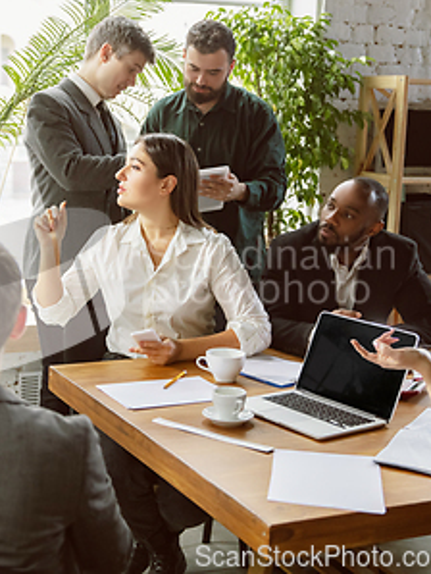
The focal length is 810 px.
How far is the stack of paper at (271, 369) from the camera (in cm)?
201.9
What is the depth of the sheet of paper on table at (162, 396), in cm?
182.2
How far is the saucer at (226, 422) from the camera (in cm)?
161.2
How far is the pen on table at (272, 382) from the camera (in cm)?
190.7
